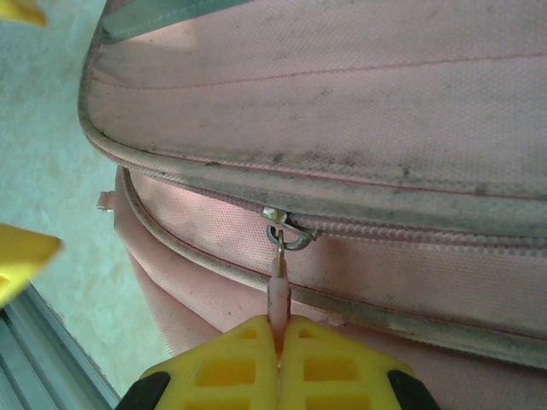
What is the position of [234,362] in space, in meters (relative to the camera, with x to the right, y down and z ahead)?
(-0.008, 0.032, 0.070)

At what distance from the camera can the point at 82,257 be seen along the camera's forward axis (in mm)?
275

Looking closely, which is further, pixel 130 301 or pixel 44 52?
pixel 44 52

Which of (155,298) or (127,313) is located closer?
(155,298)

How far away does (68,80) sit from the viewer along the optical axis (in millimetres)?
343

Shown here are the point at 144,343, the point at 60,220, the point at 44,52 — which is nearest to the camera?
the point at 144,343

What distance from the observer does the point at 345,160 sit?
75 mm

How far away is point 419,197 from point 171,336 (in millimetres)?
102

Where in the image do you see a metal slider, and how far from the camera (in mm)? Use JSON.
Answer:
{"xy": [287, 229], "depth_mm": 82}

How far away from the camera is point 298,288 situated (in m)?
0.098

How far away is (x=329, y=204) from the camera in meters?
0.073

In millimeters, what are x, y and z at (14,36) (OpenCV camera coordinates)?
(-339, -225, 435)

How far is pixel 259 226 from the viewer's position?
0.102 m

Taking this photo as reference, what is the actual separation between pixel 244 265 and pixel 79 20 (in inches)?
15.31

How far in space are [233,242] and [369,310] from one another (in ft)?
0.153

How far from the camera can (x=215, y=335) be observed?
118 millimetres

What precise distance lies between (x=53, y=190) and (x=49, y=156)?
40 millimetres

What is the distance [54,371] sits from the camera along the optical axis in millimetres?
266
